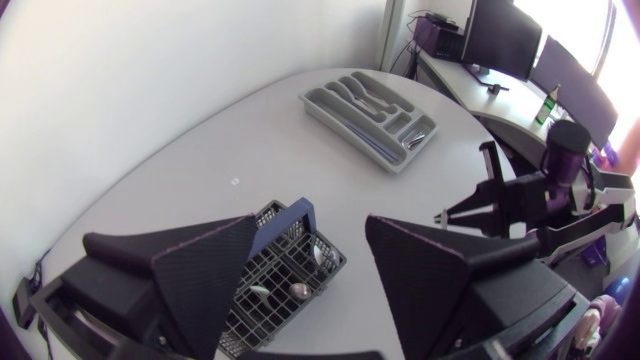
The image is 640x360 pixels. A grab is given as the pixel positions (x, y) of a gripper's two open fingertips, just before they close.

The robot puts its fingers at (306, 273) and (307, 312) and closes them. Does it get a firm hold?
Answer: Yes

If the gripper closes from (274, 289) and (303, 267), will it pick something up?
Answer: No

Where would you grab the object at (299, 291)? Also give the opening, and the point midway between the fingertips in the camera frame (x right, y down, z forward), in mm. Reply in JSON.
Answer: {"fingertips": [[284, 303], [315, 282]], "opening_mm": 50, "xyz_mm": [-13, 169, 260]}

